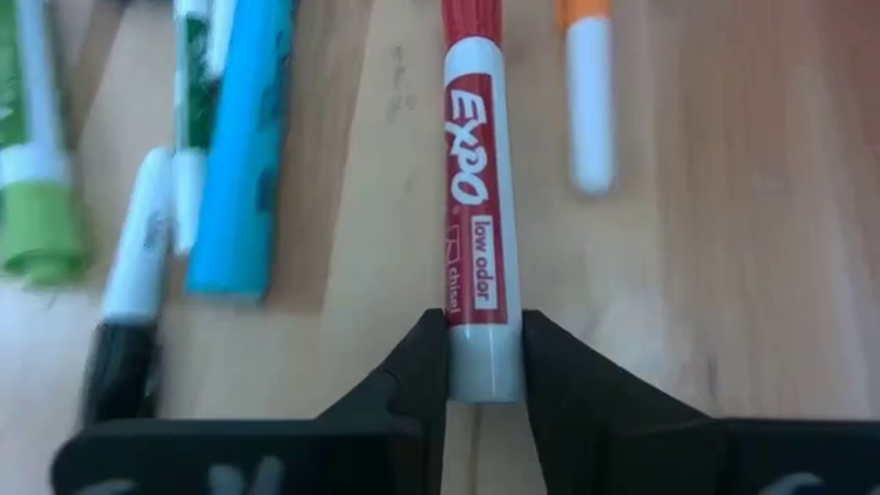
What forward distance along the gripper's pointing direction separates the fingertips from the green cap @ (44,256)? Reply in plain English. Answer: To be level with the green cap @ (44,256), the gripper must still advance 0.4in.
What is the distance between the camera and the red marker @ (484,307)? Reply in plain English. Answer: The red marker @ (484,307) sits 3.7in from the camera.
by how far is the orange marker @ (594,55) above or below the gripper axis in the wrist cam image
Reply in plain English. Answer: Relative to where the jaws point in the wrist view, the orange marker @ (594,55) is 2.5in up.
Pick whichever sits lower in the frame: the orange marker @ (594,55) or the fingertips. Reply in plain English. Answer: The fingertips are lower in the frame.
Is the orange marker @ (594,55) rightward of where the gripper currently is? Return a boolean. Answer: True
